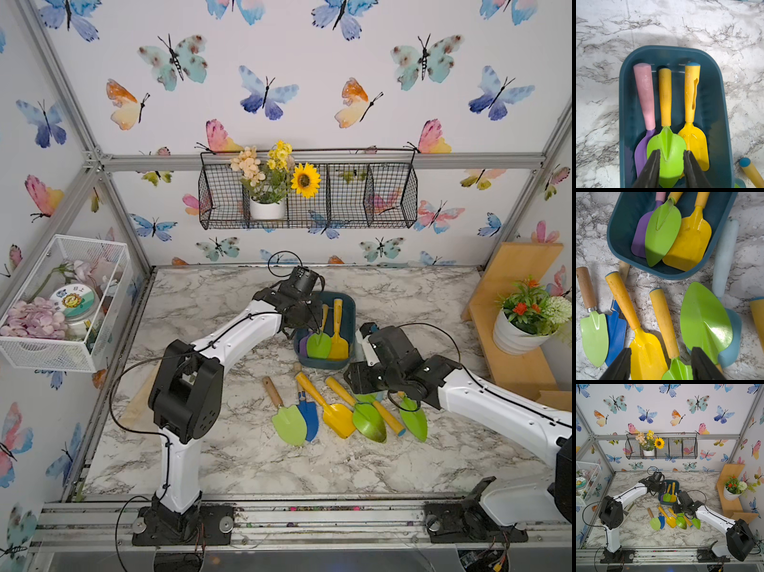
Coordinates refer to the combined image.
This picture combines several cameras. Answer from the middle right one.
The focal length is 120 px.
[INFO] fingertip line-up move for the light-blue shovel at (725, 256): right 4 in, then up 2 in
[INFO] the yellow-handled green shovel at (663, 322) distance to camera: 7 in
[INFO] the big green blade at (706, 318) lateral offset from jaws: right 3 in
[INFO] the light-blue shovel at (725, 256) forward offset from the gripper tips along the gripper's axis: 4 in
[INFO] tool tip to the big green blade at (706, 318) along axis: 3 in
